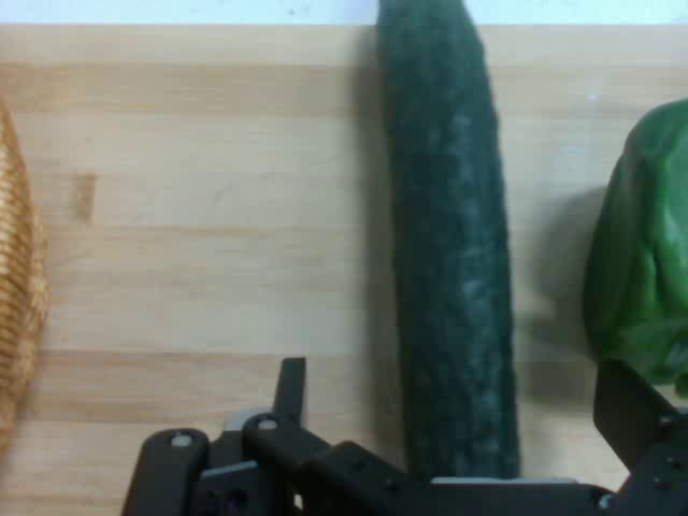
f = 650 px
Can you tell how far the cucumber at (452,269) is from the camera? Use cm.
19.6 cm
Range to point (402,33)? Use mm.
224 mm
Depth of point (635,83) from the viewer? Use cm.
25.5 cm
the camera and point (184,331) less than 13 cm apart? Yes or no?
No
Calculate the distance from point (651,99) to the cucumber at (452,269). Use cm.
12.1 cm
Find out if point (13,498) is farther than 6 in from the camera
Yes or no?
Yes
